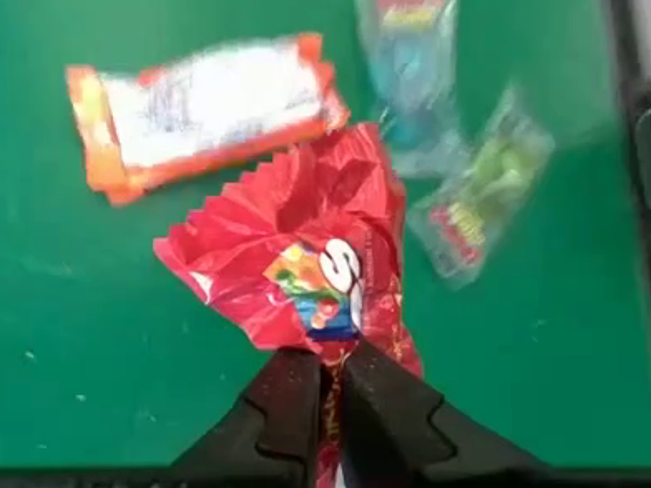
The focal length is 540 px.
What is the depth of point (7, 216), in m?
0.16
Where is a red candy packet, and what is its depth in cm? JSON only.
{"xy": [284, 253], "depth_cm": 10.2}
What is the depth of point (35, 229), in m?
0.16
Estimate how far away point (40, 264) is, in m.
0.16
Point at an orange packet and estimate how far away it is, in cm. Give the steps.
Location: (241, 100)
Edges: (82, 138), (332, 87)
Size in pixels = sqrt((332 - 82)^2 + (138 - 87)^2) = 255 px
True size: about 7.9 cm
Depth = focal length * true size / size in pixels = 540 * 7.9 / 255 = 16.7 cm
